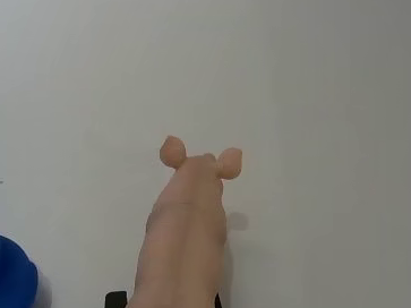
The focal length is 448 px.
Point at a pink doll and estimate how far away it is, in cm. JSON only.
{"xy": [186, 241], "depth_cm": 15.1}
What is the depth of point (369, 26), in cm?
29.3
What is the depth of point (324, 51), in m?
0.28
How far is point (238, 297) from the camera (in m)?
0.18
